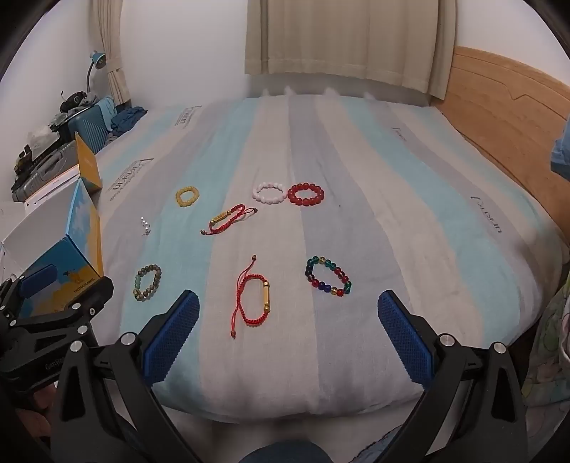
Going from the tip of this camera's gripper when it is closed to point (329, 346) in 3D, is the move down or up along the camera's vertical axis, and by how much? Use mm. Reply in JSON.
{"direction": "down", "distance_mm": 101}

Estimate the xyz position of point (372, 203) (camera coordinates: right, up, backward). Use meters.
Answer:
(0.168, 0.059, -0.426)

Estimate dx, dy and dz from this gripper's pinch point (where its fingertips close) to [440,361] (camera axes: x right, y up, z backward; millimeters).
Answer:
(53, -10, 74)

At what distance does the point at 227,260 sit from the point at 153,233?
17.4 cm

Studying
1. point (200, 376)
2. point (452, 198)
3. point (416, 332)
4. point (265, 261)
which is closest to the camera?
point (416, 332)

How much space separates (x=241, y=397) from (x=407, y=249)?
0.339 m

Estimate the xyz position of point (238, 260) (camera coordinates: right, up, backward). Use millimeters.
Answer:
(-79, -42, -322)

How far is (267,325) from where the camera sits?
0.254m

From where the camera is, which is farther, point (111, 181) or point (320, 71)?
point (320, 71)

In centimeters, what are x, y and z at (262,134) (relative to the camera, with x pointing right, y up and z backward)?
(-10.0, 33.9, -70.5)

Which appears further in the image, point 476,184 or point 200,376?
point 476,184

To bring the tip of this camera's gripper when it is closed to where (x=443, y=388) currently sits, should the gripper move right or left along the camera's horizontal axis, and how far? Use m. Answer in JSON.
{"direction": "right", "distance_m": 0.045}

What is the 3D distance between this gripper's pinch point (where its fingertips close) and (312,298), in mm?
164

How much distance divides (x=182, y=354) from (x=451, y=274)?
1.410 ft

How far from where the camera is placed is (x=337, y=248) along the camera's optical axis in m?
0.343

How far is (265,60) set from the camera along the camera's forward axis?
2.854 feet

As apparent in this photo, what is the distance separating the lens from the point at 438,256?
0.326 m

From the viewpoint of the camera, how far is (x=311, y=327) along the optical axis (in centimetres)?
25.4

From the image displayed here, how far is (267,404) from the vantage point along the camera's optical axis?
0.208m

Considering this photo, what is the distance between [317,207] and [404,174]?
1.008 ft

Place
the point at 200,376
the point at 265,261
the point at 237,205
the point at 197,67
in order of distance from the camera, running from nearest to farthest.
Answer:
the point at 200,376 → the point at 265,261 → the point at 237,205 → the point at 197,67

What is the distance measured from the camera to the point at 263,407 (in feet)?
0.683

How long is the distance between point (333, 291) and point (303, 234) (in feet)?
0.369

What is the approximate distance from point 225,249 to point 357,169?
38.6 cm

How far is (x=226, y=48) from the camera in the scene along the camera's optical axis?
0.879 m

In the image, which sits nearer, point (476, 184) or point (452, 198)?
point (452, 198)

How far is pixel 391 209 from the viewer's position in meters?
0.414
